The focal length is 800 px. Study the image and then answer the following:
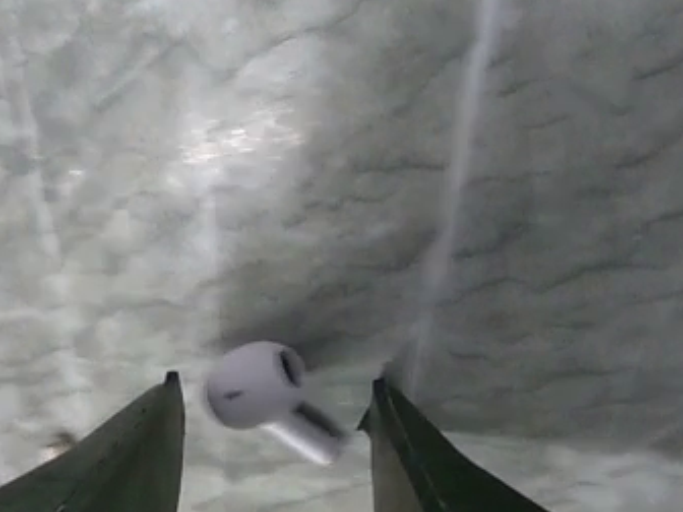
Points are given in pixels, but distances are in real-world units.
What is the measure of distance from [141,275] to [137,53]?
0.044 metres

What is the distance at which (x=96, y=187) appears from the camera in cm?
14.2

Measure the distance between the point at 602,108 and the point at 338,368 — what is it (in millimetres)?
66

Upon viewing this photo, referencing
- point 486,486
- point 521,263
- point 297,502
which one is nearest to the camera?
point 486,486

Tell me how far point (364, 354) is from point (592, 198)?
50mm

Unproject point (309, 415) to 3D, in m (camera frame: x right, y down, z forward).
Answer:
(-0.006, 0.032, 0.157)

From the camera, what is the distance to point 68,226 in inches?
5.86

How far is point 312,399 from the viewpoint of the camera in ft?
0.507

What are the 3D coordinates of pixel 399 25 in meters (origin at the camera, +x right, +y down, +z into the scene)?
(0.008, -0.031, 0.111)

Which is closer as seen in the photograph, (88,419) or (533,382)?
(533,382)

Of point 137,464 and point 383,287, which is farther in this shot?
point 383,287

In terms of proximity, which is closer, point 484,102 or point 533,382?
point 484,102

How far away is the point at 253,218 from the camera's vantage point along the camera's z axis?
13.5 cm

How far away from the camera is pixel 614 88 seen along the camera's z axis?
0.351ft

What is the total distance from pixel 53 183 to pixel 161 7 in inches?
1.68

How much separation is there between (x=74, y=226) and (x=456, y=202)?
0.072 m

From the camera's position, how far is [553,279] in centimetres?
12.5

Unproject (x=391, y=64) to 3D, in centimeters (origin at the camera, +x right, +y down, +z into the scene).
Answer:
(0.7, -2.7, 11.4)

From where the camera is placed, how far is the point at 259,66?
0.393 ft

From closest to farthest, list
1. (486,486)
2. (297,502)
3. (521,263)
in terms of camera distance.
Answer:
1. (486,486)
2. (521,263)
3. (297,502)

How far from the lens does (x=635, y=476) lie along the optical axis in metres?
0.141

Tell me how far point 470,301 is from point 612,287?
0.022 meters

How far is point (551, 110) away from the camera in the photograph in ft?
0.364
